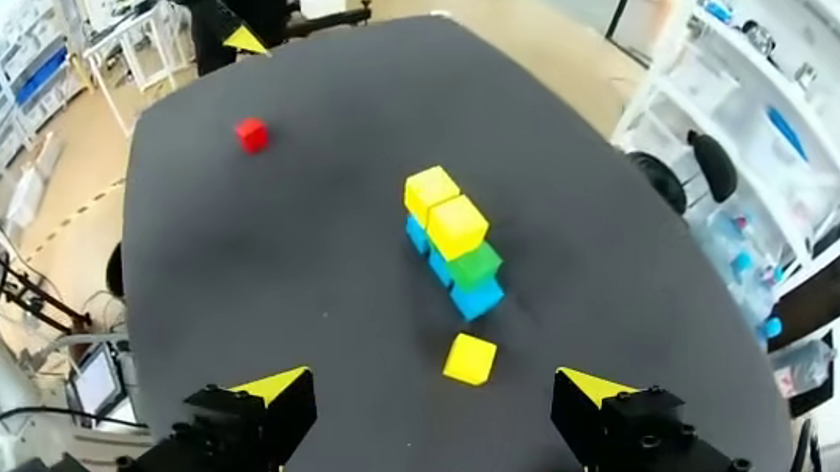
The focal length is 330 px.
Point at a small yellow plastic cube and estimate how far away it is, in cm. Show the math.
Pixel: (458, 228)
Edge pixels: (432, 243), (479, 211)
Size in pixels = sqrt((479 - 432)^2 + (243 - 211)^2) = 57 px
Real size ≈ 4.0 cm
Distance from the camera = focal length * real size / size in pixels = 330 * 4.0 / 57 = 23.2 cm
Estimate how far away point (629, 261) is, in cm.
34.1
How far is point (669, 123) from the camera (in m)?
1.226
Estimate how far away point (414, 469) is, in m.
0.220
